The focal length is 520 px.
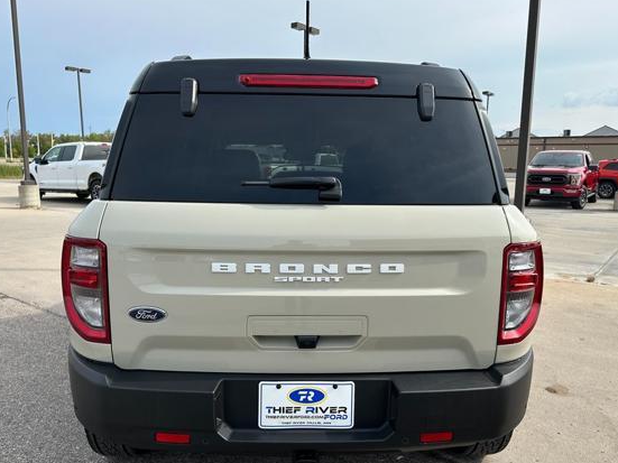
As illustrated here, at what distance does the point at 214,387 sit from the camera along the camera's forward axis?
1.98 meters

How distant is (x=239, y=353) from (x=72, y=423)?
1787 millimetres

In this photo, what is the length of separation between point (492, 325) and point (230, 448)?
3.78ft

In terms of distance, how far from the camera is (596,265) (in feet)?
28.3

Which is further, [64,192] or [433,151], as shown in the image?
[64,192]

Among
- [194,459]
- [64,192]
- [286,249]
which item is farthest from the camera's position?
[64,192]

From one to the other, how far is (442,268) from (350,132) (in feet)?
2.27

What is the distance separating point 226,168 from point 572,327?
14.3 ft

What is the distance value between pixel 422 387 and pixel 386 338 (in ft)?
0.77

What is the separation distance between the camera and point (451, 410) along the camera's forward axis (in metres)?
2.03

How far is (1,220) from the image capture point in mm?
12780

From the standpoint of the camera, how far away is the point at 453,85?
2315 millimetres

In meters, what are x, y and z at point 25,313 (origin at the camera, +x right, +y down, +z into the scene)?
(-2.94, 0.85, 5.40)

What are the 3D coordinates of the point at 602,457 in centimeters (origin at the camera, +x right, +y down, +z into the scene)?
(165, 127, 290)

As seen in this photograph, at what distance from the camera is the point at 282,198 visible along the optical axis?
2088mm

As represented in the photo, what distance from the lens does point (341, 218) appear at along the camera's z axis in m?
2.03

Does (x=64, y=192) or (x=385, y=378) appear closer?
(x=385, y=378)

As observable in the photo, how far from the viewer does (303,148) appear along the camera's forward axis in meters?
2.27

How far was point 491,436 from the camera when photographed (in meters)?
2.11

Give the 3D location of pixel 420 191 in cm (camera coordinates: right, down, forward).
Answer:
(46, -17, 214)

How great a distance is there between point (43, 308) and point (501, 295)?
5.05 meters

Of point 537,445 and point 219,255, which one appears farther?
point 537,445

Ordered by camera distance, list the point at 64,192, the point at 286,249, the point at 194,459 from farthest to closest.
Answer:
the point at 64,192
the point at 194,459
the point at 286,249
